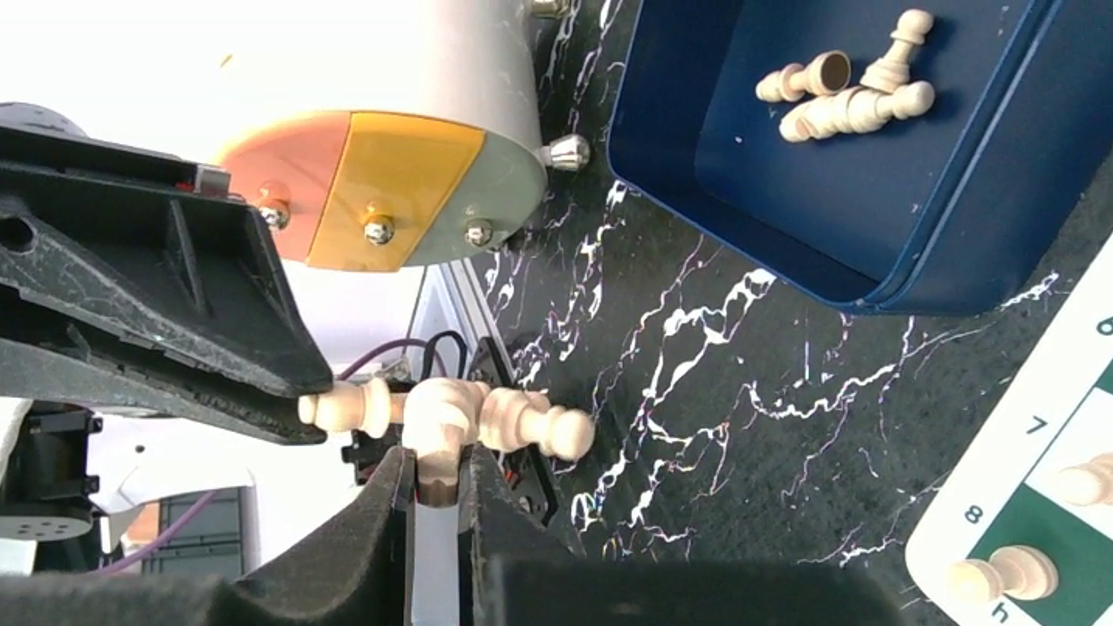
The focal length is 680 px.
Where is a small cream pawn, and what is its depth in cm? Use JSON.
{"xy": [1015, 575], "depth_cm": 21.1}
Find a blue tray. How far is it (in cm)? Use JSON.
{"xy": [947, 244], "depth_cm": 19.6}
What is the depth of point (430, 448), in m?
0.142
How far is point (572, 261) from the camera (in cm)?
49.9
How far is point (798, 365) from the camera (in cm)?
30.5
